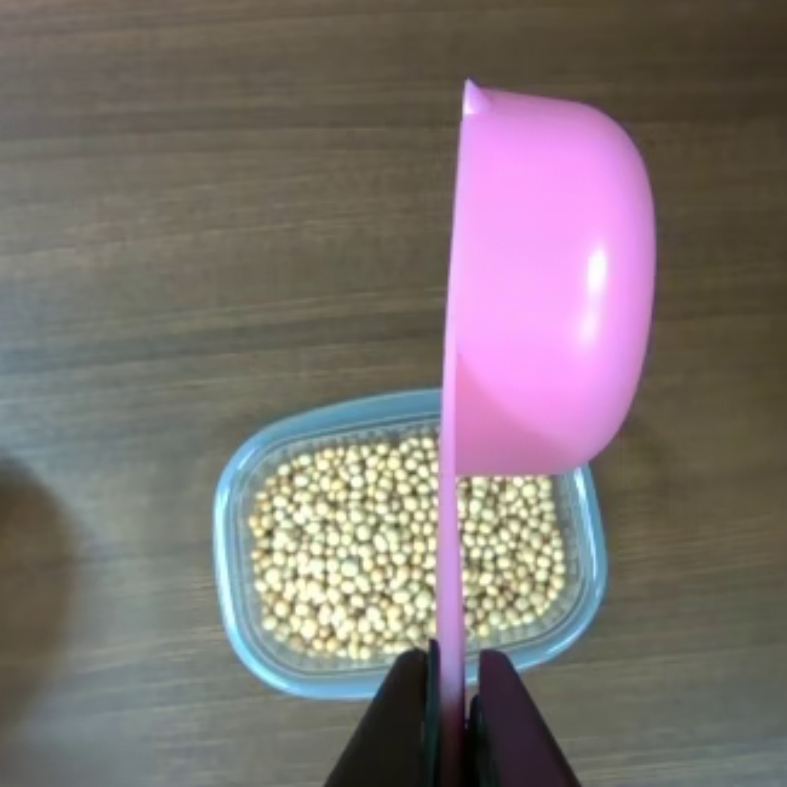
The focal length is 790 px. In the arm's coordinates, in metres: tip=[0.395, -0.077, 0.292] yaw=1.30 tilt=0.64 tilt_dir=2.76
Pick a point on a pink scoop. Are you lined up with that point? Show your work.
Pink scoop: pixel (548, 279)
Going straight down, the gripper lands at: (409, 601)
Error right in the picture: about 0.014 m
Error up in the picture: about 0.055 m
Picture right, in the arm's axes = (cos(yaw), sin(yaw)) = (cos(1.30), sin(1.30)) = (0.267, 0.964)
Picture up, in the arm's axes = (-sin(yaw), cos(yaw)) = (-0.964, 0.267)
Move = error right * picture right + error up * picture up = 0.014 * (0.267, 0.964) + 0.055 * (-0.964, 0.267) = (-0.049, 0.028) m
Goal = tip + move = (0.395, -0.077) + (-0.049, 0.028) = (0.346, -0.049) m
Distance to move = sqrt((-0.049)^2 + 0.028^2) = 0.056 m
Lined up (within 0.02 m)? 0.056 >= 0.02, so no
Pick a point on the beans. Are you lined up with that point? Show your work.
Beans: pixel (393, 536)
Going straight down, the gripper lands at: (409, 601)
Error right in the picture: about -0.007 m
Error up in the picture: about 0.027 m
Picture right, in the arm's axes = (cos(yaw), sin(yaw)) = (cos(1.30), sin(1.30)) = (0.267, 0.964)
Picture up, in the arm's axes = (-sin(yaw), cos(yaw)) = (-0.964, 0.267)
Move = error right * picture right + error up * picture up = -0.007 * (0.267, 0.964) + 0.027 * (-0.964, 0.267) = (-0.028, 0.000) m
Goal = tip + move = (0.395, -0.077) + (-0.028, 0.000) = (0.367, -0.077) m
Distance to move = sqrt((-0.028)^2 + 0.000^2) = 0.028 m
Lined up (within 0.02 m)? 0.028 >= 0.02, so no
